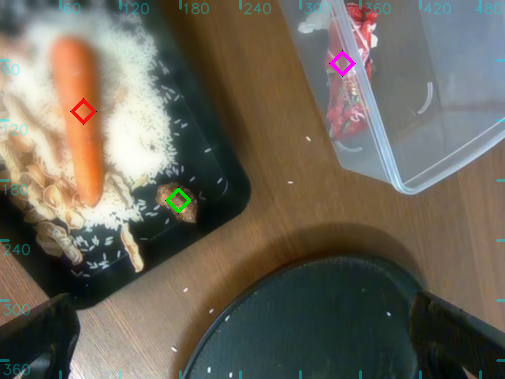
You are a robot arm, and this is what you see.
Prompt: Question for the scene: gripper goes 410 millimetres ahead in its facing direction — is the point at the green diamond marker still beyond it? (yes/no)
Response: No.

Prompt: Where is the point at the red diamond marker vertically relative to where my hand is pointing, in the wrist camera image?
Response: 11 millimetres up in the wrist view.

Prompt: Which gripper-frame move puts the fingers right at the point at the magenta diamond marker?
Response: 76 millimetres to the right, 43 millimetres up and 215 millimetres forward.

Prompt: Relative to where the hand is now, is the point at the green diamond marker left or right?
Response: Left for the point at the green diamond marker.

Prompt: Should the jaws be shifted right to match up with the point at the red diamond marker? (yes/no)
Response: No.

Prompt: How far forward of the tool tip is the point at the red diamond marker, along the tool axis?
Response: The point at the red diamond marker is 192 millimetres ahead.

